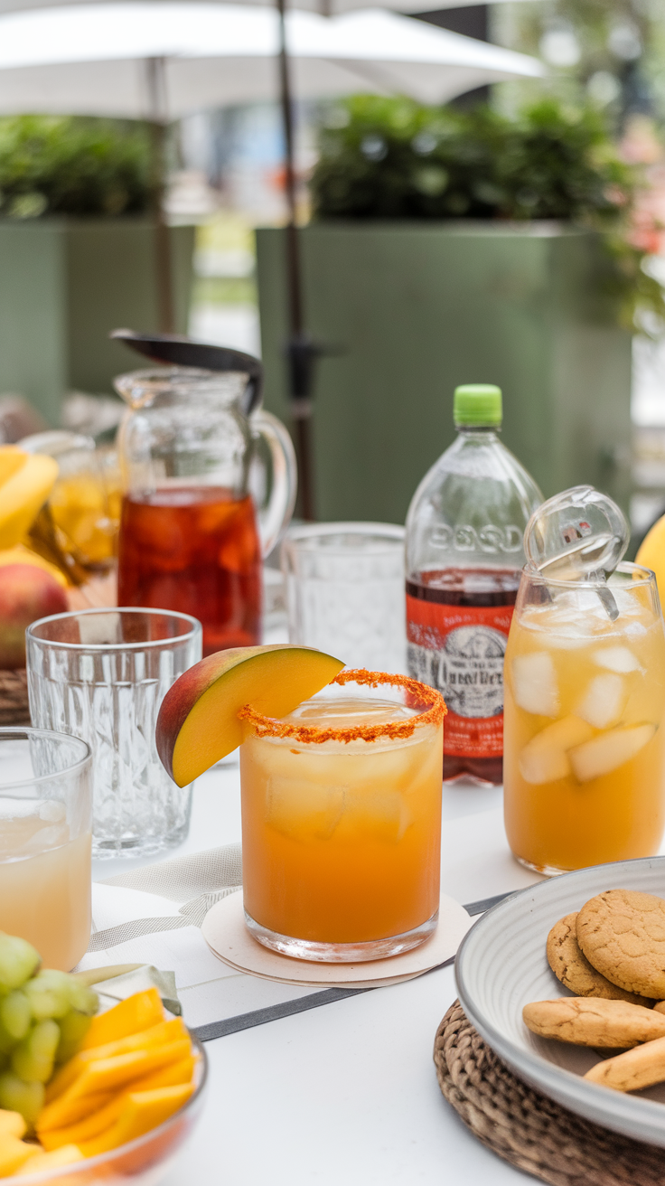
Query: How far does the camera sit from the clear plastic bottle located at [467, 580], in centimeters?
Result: Depth: 90.1 centimeters.
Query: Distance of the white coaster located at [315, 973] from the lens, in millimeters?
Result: Maybe 698 millimeters.
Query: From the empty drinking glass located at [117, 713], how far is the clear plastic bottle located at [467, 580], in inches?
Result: approx 7.7 inches
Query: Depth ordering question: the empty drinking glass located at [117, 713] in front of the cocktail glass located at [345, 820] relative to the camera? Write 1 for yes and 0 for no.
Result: 0
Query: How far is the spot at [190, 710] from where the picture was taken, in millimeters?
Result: The spot at [190, 710] sits about 685 millimeters away.
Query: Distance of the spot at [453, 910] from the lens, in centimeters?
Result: About 74.9 centimeters.
